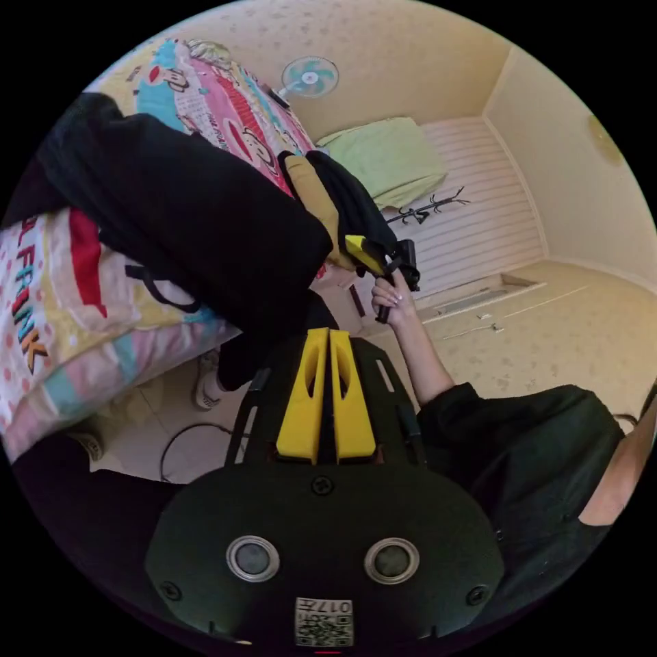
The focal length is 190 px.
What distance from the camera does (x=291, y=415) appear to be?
0.238 ft

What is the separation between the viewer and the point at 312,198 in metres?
0.42

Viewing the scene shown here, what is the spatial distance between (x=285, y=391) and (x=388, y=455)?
0.05m

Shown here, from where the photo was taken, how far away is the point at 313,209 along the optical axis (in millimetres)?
421

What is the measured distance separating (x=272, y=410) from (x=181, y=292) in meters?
0.18

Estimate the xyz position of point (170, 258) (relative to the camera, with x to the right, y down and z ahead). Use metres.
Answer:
(-0.166, -0.080, 0.146)

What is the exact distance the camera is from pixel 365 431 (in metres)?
0.07

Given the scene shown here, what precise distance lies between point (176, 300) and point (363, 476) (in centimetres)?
21.6

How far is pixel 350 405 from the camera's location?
0.252 ft

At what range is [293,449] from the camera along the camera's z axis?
0.200 feet

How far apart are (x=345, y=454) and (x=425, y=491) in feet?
0.10

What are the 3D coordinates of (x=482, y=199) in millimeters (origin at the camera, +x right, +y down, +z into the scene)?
(1691, -1554, 1459)

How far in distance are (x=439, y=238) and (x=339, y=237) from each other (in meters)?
2.05

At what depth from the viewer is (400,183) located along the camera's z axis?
4.851 feet

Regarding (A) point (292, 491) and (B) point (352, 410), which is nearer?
(A) point (292, 491)

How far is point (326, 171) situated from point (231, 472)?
2.090ft

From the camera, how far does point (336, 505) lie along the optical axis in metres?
0.04

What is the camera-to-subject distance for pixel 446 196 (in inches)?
62.73

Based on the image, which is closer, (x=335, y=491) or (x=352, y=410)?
(x=335, y=491)

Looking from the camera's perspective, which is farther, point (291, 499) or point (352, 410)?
point (352, 410)

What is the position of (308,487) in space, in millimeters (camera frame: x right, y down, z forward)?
(-7, 43, 45)
